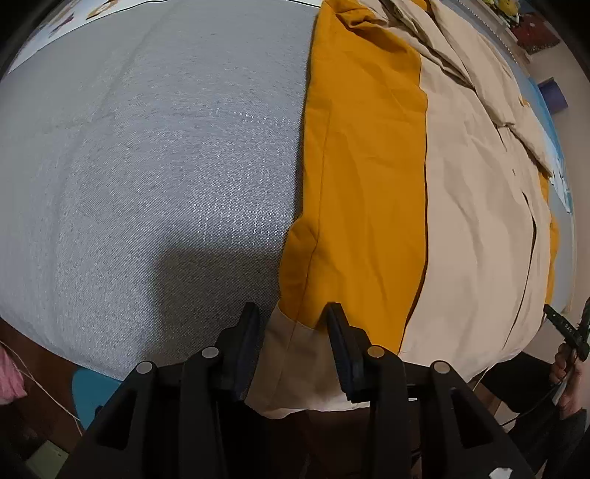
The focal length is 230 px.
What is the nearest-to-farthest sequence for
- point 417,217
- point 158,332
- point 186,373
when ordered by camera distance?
1. point 186,373
2. point 158,332
3. point 417,217

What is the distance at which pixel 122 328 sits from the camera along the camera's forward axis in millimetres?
99

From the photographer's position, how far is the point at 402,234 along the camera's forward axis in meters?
0.128

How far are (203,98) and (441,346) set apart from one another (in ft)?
0.807

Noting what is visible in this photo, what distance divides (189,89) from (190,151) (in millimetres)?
50

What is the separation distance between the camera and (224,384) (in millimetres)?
62

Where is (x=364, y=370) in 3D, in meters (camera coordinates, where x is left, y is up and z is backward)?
(-0.025, -0.042, -0.070)

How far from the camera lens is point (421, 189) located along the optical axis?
13.6 cm

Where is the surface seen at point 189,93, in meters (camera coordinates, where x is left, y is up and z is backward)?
(0.067, 0.102, -0.109)

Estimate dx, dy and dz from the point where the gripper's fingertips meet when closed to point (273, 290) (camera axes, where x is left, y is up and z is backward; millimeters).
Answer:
(10, 14, 12)

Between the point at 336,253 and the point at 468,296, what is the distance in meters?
0.131

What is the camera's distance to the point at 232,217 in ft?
0.381

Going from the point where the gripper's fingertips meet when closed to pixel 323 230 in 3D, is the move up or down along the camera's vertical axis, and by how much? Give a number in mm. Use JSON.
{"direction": "up", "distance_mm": 45}

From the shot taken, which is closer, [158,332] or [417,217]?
[158,332]

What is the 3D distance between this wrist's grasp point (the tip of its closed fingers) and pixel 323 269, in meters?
0.038

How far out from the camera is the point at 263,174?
0.120 metres

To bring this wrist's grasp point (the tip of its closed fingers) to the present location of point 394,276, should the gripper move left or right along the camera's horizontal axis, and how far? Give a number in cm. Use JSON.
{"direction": "right", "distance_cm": 6.0}

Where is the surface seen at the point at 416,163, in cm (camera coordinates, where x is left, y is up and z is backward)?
(-8.7, 6.2, -13.6)

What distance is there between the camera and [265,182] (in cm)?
12.0

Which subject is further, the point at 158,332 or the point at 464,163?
the point at 464,163

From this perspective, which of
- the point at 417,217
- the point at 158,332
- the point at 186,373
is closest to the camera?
the point at 186,373

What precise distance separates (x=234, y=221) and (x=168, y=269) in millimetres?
44

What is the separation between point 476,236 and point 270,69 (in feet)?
0.683

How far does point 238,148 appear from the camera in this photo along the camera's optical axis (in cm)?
11.7

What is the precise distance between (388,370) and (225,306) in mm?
84

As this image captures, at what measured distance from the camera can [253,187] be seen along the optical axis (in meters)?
0.119

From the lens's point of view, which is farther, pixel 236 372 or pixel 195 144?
pixel 195 144
